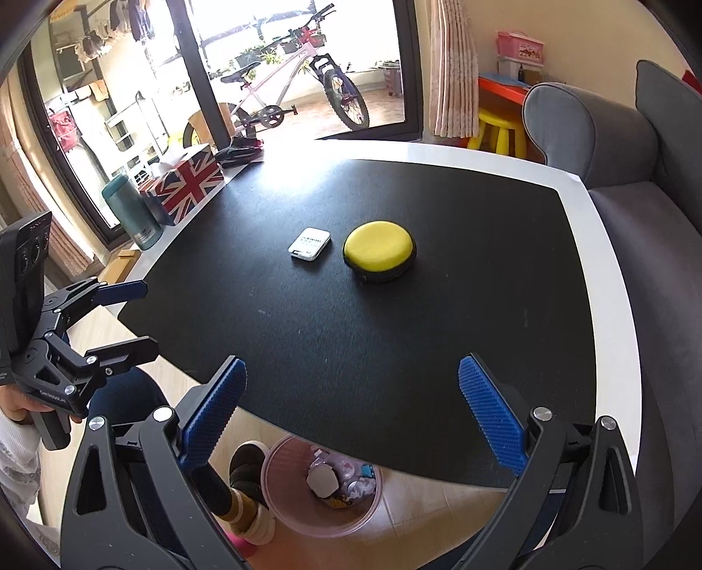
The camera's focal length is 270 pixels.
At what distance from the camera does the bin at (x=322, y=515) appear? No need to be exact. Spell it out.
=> Forty-one centimetres
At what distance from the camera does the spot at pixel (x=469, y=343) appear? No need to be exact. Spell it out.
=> Twenty-three centimetres
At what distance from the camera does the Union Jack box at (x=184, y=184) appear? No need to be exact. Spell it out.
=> Forty-four centimetres
